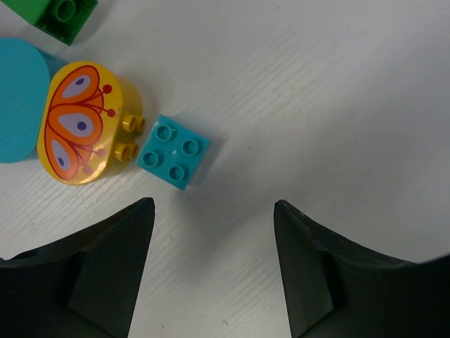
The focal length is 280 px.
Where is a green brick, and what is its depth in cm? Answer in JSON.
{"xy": [61, 17], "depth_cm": 14.4}
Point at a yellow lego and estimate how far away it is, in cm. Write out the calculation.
Location: (93, 120)
Edge pixels: (80, 184), (105, 68)
Span in pixels = sqrt((105 - 80)**2 + (184 - 68)**2) = 119 px
True span ~ 5.8 cm
Depth = focal length * true span / span in pixels = 280 * 5.8 / 119 = 13.6 cm
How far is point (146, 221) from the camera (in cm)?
13.5
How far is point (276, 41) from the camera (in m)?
0.156
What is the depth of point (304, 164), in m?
0.166
